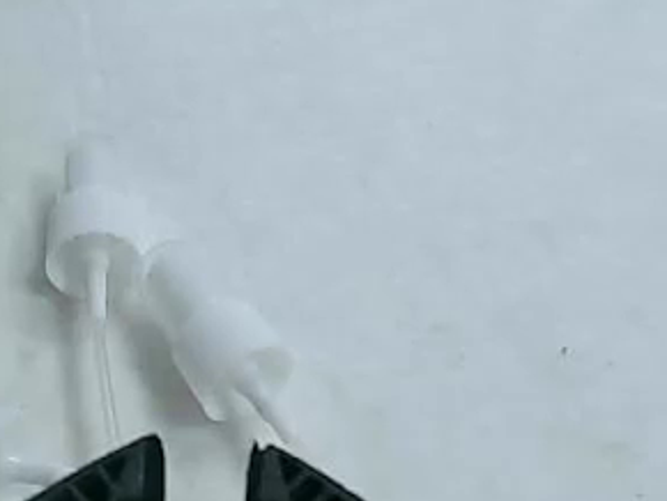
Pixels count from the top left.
1. Relative to the camera, is the spot at pixel column 235, row 136 farther off than the spot at pixel column 263, row 309?
a) No
b) Yes
b
2. From the camera, how far is the spot at pixel column 162, row 37?
a) 33.3 centimetres
b) 19.2 centimetres
a
3. So how far away from us is the spot at pixel column 477, row 419 in this picture?
a) 25.4 centimetres
b) 17.1 centimetres
a
4. What depth does the camera see the spot at pixel column 12, row 380 at?
a) 13.0 centimetres
b) 23.8 centimetres
b
5. Give me the depth of the spot at pixel column 649, row 290.
a) 43.9 centimetres
b) 29.2 centimetres
b
6. Less than 60 centimetres from the camera: is that where the spot at pixel column 189, row 136 is?
a) Yes
b) No
a
